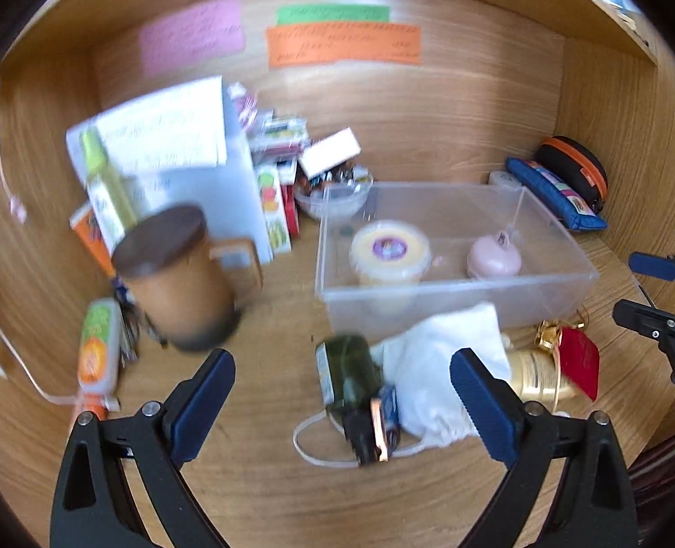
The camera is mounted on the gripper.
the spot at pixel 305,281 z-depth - 29.5 centimetres
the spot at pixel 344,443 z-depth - 17.1 centimetres
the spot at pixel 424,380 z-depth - 15.9 centimetres
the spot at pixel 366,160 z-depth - 39.1 centimetres
